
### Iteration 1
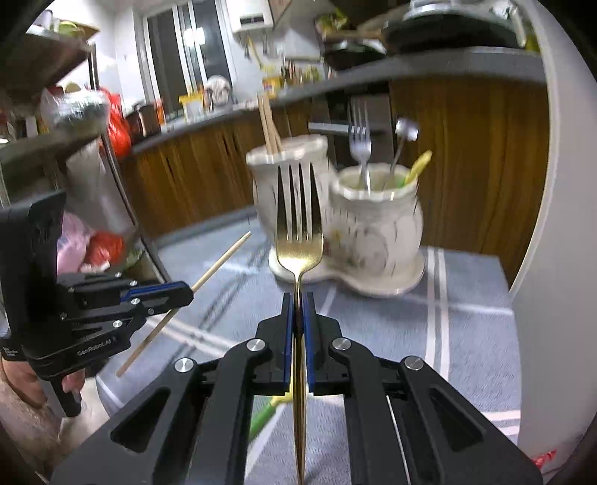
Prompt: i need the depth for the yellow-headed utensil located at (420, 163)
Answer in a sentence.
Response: In camera coordinates, the yellow-headed utensil located at (420, 163) has a depth of 0.170 m.

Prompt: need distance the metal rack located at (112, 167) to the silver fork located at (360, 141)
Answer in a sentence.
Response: The straight-line distance between the metal rack located at (112, 167) and the silver fork located at (360, 141) is 0.844 m.


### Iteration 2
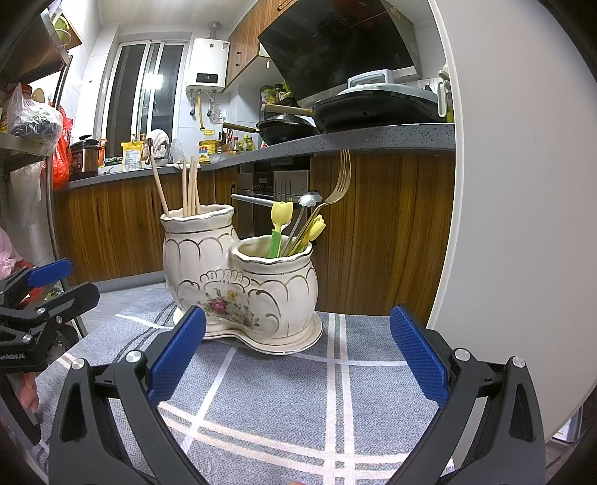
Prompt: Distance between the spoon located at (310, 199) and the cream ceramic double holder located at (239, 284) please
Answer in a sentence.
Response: The spoon located at (310, 199) and the cream ceramic double holder located at (239, 284) are 0.123 m apart.

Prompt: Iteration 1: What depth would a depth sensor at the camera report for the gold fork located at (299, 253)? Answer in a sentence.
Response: The estimated depth of the gold fork located at (299, 253) from the camera is 0.134 m.

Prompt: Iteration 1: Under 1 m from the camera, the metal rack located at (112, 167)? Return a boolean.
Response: true

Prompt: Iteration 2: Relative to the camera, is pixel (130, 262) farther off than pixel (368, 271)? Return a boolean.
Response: true

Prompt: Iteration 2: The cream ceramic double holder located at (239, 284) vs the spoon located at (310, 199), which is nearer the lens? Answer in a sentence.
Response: When the cream ceramic double holder located at (239, 284) and the spoon located at (310, 199) are compared by distance to the camera, the closer is the cream ceramic double holder.

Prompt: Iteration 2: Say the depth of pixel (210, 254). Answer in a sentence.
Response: Pixel (210, 254) is at a depth of 0.210 m.

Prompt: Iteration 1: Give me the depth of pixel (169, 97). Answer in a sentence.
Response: Along the camera's viewing axis, pixel (169, 97) is 1.527 m out.

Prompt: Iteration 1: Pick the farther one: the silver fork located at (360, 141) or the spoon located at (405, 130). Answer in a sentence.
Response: Seen from the camera, of the silver fork located at (360, 141) and the spoon located at (405, 130) the further one is the silver fork.

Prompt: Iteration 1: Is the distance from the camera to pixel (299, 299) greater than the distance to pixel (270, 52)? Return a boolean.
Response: false

